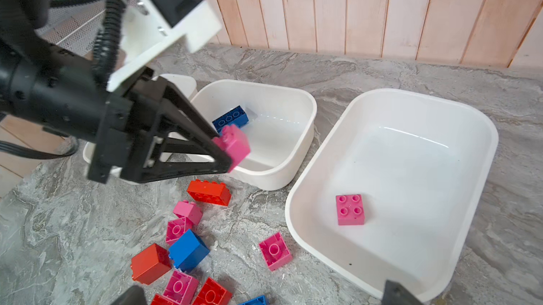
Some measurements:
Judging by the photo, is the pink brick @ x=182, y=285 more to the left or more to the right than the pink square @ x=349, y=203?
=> left
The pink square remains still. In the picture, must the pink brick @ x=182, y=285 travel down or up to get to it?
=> up
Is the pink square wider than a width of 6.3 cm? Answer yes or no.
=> no
